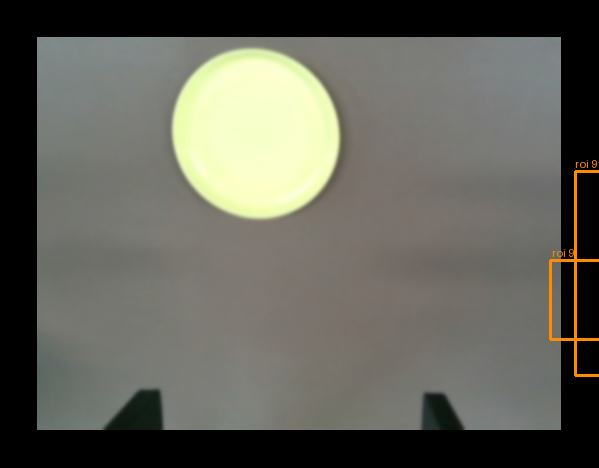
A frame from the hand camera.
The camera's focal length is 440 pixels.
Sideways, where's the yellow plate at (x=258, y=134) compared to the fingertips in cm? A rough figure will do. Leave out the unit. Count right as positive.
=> -6
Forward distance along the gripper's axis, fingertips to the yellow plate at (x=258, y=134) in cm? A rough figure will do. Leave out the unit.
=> 36
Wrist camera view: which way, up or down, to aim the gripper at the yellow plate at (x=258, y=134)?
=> up
